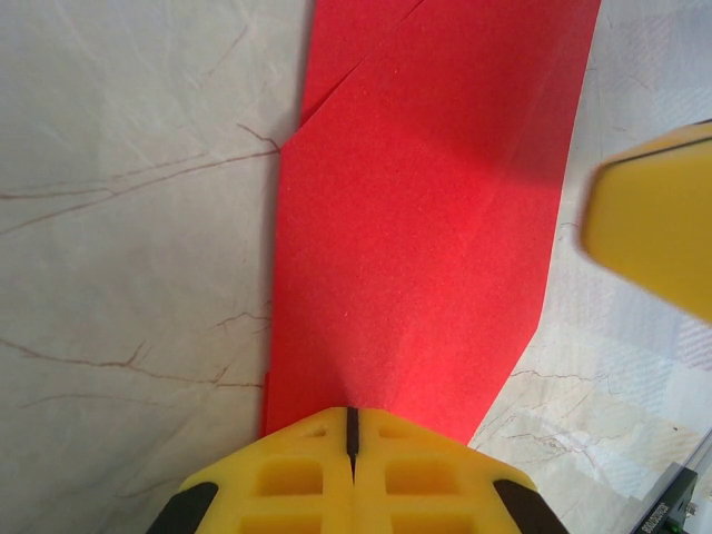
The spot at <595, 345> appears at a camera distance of 18 centimetres.
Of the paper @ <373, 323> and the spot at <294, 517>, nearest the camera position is the spot at <294, 517>.
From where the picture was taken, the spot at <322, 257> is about 8 centimetres away.
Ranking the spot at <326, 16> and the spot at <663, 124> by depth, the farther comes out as the spot at <663, 124>.
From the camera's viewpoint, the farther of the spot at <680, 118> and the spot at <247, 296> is the spot at <680, 118>.
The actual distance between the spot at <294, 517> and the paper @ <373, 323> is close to 4 centimetres.
